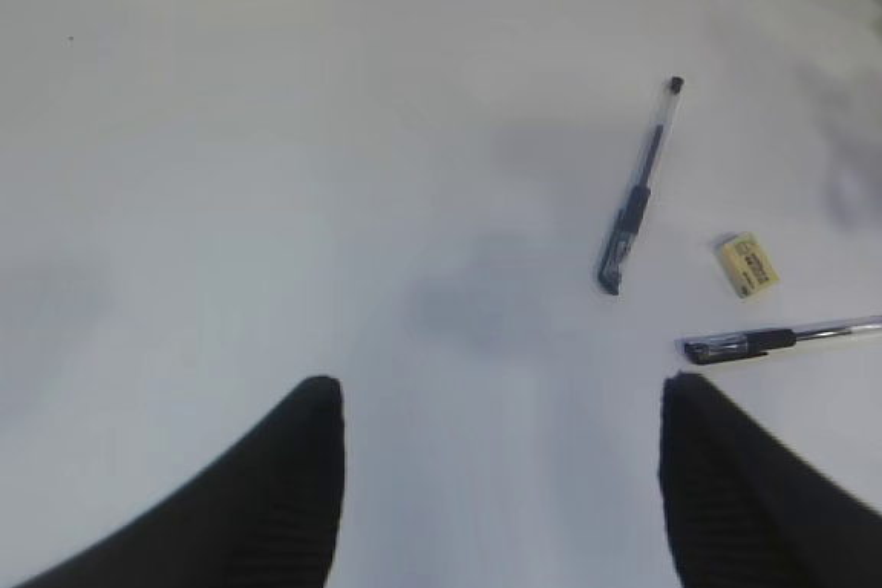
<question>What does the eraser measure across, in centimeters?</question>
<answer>2.4 cm</answer>
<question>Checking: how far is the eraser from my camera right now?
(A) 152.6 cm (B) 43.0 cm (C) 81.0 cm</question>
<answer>(B) 43.0 cm</answer>
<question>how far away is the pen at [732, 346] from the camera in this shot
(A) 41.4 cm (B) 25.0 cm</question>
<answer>(A) 41.4 cm</answer>
